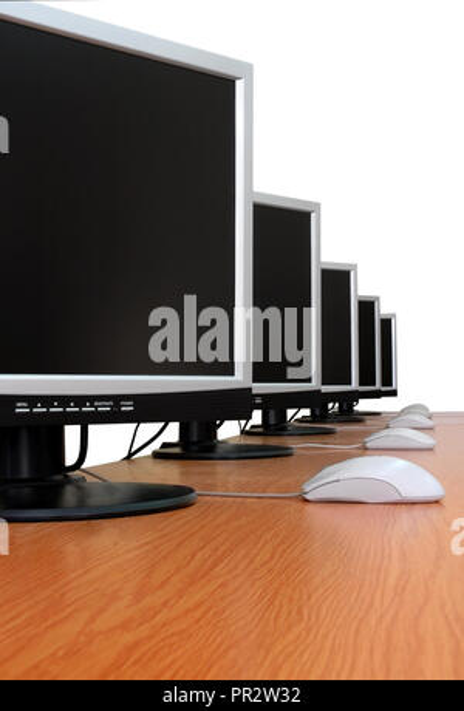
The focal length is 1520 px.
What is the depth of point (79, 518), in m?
1.458
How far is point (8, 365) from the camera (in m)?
1.493
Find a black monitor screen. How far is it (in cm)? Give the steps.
Position in the image: (282, 280)
Endpoints: (279, 382), (282, 207)
Apparent span = √((282 - 279)² + (382 - 207)²) = 175 px
Real span ≈ 27.3 cm
Distance = focal length × real span / apparent span = 1520 × 27.3 / 175 = 237.1 cm
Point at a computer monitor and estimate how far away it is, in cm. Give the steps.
Position in the image: (285, 311)
Endpoints: (285, 435), (288, 200)
Apparent span = √((288 - 285)² + (435 - 200)²) = 235 px
Real span ≈ 36.8 cm
Distance = focal length × real span / apparent span = 1520 × 36.8 / 235 = 238.0 cm
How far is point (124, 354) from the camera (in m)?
1.570
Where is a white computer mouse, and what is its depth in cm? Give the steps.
Position in the image: (375, 483)
Endpoints: (307, 483), (441, 486)
Apparent span = √((441 - 307)² + (486 - 483)²) = 134 px
Real span ≈ 13.5 cm
Distance = focal length × real span / apparent span = 1520 × 13.5 / 134 = 153.1 cm
